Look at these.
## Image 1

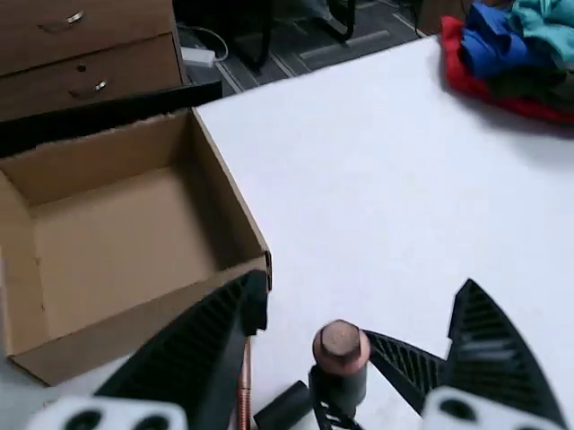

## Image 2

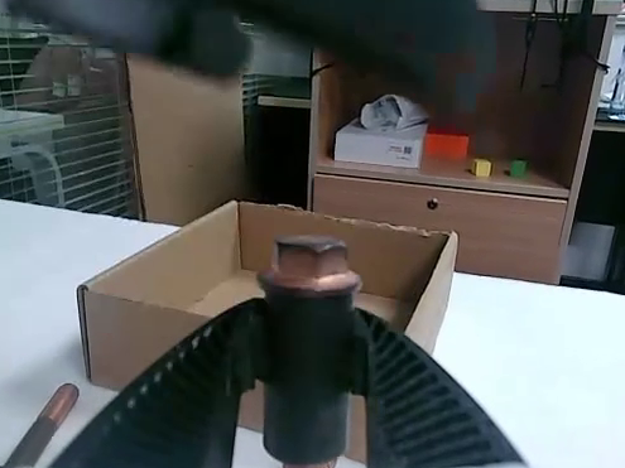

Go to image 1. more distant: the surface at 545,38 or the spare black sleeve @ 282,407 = surface at 545,38
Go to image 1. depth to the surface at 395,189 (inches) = 14.2
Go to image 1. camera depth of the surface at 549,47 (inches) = 14.5
